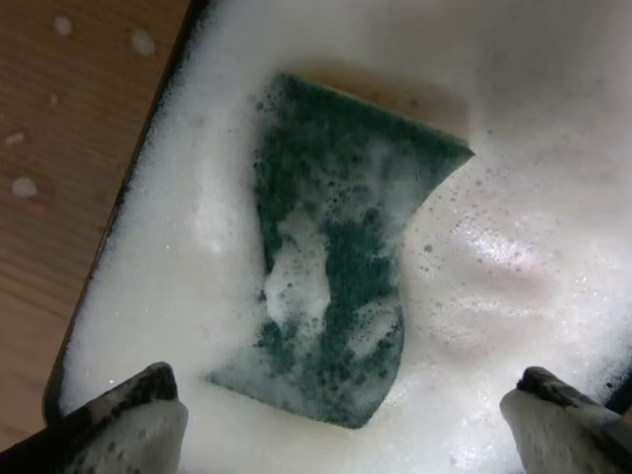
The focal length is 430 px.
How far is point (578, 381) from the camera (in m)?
0.16
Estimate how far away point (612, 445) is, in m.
0.06
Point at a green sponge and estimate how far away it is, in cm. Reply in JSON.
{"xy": [332, 250], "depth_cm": 15.0}
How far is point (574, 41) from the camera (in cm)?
12.7
